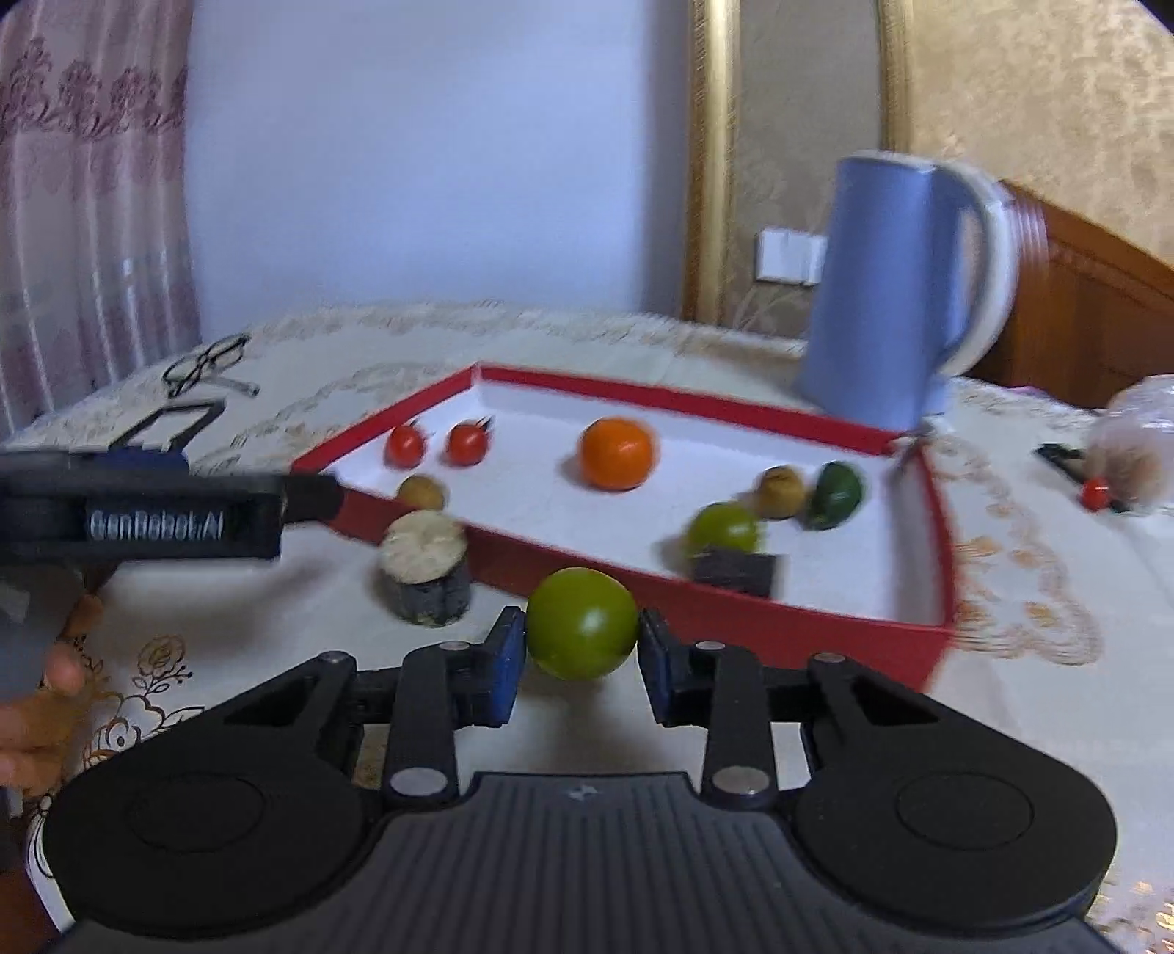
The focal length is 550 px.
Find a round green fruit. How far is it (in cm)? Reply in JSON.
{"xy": [582, 622], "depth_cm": 13.2}
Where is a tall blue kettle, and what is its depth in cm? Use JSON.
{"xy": [899, 294], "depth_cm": 36.0}
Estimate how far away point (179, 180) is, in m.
0.945
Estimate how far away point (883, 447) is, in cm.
31.1
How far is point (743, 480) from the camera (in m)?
0.317
